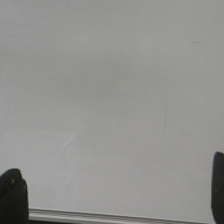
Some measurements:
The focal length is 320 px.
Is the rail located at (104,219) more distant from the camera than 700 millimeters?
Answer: Nope
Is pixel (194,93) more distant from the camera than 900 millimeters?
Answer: Nope
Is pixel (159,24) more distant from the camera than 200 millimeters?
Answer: Yep
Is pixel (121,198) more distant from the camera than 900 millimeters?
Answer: Nope
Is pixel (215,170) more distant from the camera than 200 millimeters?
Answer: Nope
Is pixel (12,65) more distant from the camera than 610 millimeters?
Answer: Nope
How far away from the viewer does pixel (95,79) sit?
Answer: 362 millimeters
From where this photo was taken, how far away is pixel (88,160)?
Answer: 407 millimeters
